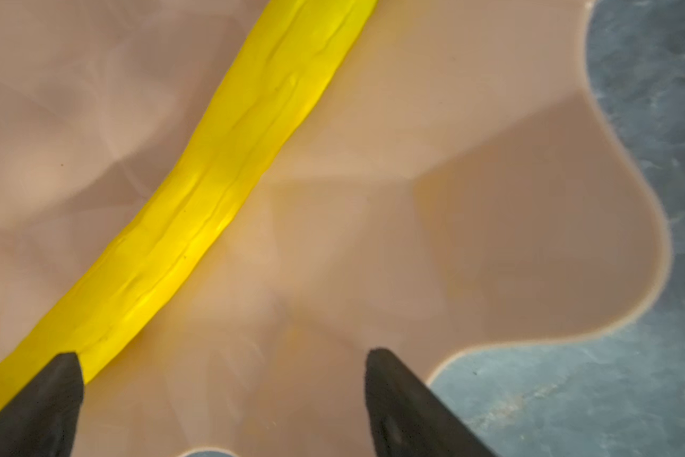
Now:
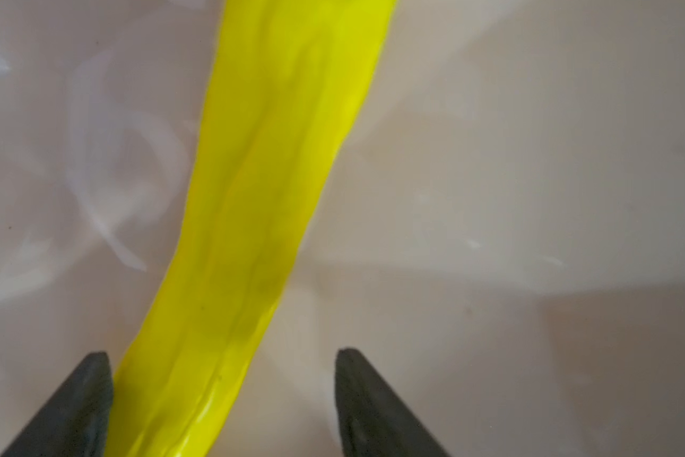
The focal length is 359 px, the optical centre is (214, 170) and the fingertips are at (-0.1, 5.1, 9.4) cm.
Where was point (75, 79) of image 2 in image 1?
[104, 61]
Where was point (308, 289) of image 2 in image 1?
[267, 201]
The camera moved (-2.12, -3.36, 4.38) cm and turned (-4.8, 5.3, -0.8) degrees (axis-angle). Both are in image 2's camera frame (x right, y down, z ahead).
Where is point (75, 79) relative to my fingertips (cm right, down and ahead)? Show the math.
In image 1: (104, 61)
Lens distortion: small, but non-square pixels can throw off triangulation
Depth ≈ 9.8 cm
Right of the camera ≈ -3.8 cm
Down from the camera ≈ -2.3 cm
From the fingertips = (right, down, depth) - fingertips = (-3.8, -2.3, 9.8) - (-0.1, 5.1, 9.4) = (-3.7, -7.4, 0.4) cm
Is that point where the fingertips would close? no
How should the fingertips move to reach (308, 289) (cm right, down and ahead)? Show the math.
In image 1: (267, 201)
Lens distortion: small
Without the rotation = (267, 201) rotated by (4.8, -5.3, 0.8) degrees = (233, 171)
Parallax in y = 171 - 289 = -118 px
Pixels from centre = 171 - 170 = 1 px
Depth = (focal length * move down - pixels from centre * move ahead) / parallax = (359 * (-3.36) - 1 * 4.38) / (-118) = (-1206.24 - 4.38) / (-118) = -1210.62 / (-118) = 10.3 cm
Right of the camera ≈ 2.7 cm
Down from the camera ≈ 3.2 cm
From the fingertips = (right, down, depth) - fingertips = (2.7, 3.2, 10.3) - (-0.1, 5.1, 9.4) = (2.8, -1.9, 0.9) cm
Is that point where the fingertips would close? no
